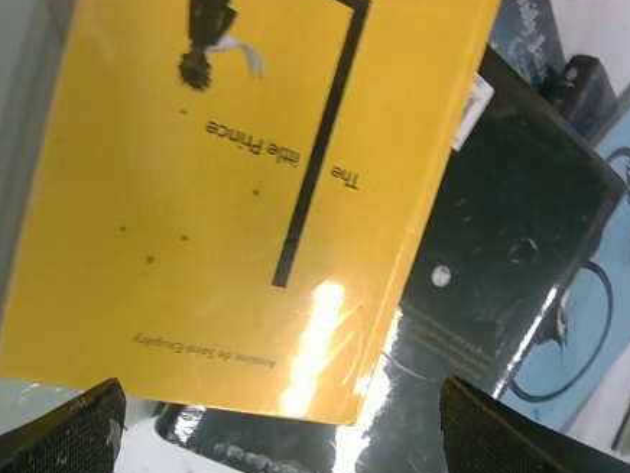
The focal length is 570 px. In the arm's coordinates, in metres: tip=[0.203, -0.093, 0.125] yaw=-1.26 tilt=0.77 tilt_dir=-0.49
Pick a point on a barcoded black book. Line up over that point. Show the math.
Barcoded black book: pixel (502, 250)
Where the gripper would land: (169, 304)
Offset right in the image ≈ 0.163 m
Offset up in the image ≈ -0.002 m
Image right, in the arm's axes = (cos(yaw), sin(yaw)) = (cos(-1.26), sin(-1.26)) = (0.306, -0.952)
Image up, in the arm's axes = (-sin(yaw), cos(yaw)) = (0.952, 0.306)
Move = offset right × image right + offset up × image up = 0.163 × (0.306, -0.952) + (-0.002) × (0.952, 0.306) = (0.048, -0.156) m
Target = tip + move = (0.203, -0.093) + (0.048, -0.156) = (0.251, -0.249) m
Length of the move = √(0.048² + (-0.156)²) = 0.163 m
Lined up to begin with (within 0.02 m)? 0.163 ≥ 0.02, so no
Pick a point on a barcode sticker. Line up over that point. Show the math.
Barcode sticker: pixel (480, 97)
Where the gripper would land: (169, 304)
Offset right in the image ≈ 0.148 m
Offset up in the image ≈ 0.067 m
Image right, in the arm's axes = (cos(yaw), sin(yaw)) = (cos(-1.26), sin(-1.26)) = (0.306, -0.952)
Image up, in the arm's axes = (-sin(yaw), cos(yaw)) = (0.952, 0.306)
Move = offset right × image right + offset up × image up = 0.148 × (0.306, -0.952) + 0.067 × (0.952, 0.306) = (0.109, -0.120) m
Target = tip + move = (0.203, -0.093) + (0.109, -0.120) = (0.312, -0.213) m
Length of the move = √(0.109² + (-0.120)²) = 0.162 m
Lined up to begin with (within 0.02 m)? 0.162 ≥ 0.02, so no
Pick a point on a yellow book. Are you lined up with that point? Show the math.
Yellow book: pixel (255, 113)
Where the gripper would land: (169, 304)
Offset right in the image ≈ 0.037 m
Offset up in the image ≈ 0.064 m
Image right, in the arm's axes = (cos(yaw), sin(yaw)) = (cos(-1.26), sin(-1.26)) = (0.306, -0.952)
Image up, in the arm's axes = (-sin(yaw), cos(yaw)) = (0.952, 0.306)
Move = offset right × image right + offset up × image up = 0.037 × (0.306, -0.952) + 0.064 × (0.952, 0.306) = (0.072, -0.016) m
Target = tip + move = (0.203, -0.093) + (0.072, -0.016) = (0.275, -0.109) m
Length of the move = √(0.072² + (-0.016)²) = 0.074 m
Lined up (within 0.02 m)? 0.074 ≥ 0.02, so no
